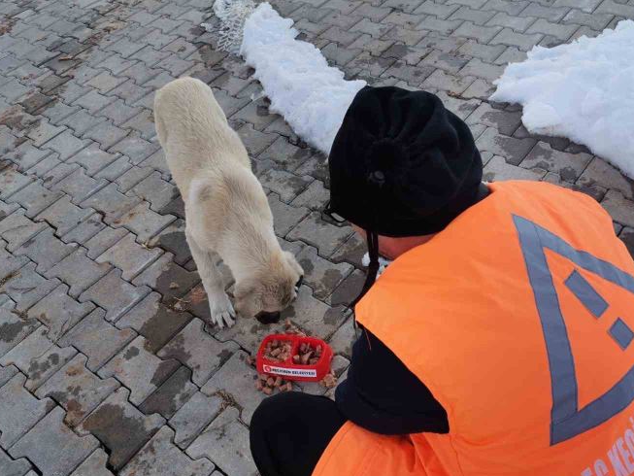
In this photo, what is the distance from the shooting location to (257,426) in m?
2.19

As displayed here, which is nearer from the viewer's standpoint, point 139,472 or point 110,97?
point 139,472

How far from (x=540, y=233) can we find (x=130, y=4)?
8.34 metres

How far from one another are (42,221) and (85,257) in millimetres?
805

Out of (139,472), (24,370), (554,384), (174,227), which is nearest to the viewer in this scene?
(554,384)

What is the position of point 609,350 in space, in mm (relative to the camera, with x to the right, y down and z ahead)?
(751, 288, 1333)

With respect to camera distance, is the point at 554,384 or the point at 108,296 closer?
the point at 554,384

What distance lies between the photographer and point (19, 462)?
3.33 m

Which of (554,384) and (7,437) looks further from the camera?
(7,437)

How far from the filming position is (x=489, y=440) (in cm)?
133

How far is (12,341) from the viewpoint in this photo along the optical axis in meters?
4.06

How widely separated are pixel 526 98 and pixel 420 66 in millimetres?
1228

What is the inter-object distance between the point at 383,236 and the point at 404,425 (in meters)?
0.60

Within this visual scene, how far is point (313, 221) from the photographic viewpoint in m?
4.45

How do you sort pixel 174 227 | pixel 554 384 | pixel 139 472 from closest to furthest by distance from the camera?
pixel 554 384 → pixel 139 472 → pixel 174 227

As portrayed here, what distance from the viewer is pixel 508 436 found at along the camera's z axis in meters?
1.30

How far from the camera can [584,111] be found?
14.7 ft

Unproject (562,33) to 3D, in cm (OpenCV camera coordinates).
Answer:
(261, -217, 566)

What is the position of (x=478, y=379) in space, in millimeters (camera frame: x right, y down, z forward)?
(406, 356, 1313)

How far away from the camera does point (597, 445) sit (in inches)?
50.8

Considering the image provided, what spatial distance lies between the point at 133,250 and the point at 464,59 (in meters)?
3.86

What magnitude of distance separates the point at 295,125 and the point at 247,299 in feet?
8.47

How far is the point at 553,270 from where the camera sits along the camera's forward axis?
4.60ft
